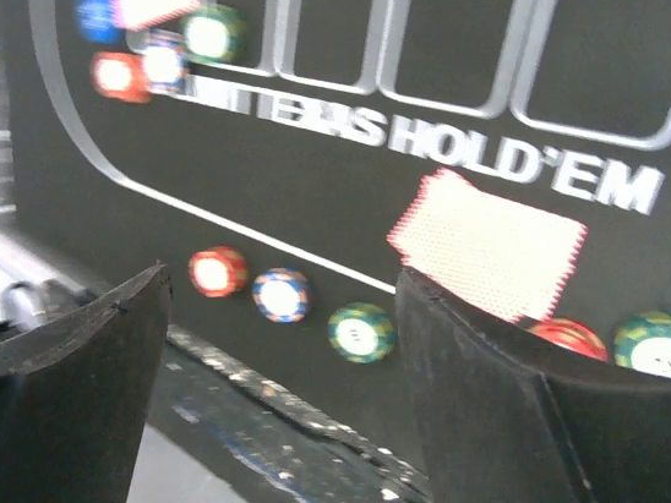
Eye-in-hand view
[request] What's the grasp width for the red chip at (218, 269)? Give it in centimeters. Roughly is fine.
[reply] I'd put it at 5 cm.
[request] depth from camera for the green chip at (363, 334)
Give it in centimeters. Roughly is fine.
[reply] Maybe 33 cm.
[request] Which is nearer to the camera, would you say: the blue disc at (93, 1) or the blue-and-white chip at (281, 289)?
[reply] The blue-and-white chip is nearer the lens.
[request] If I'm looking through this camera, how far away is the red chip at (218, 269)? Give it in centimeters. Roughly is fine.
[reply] 39 cm or so.
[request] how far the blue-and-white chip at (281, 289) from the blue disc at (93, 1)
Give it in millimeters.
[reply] About 309 mm.
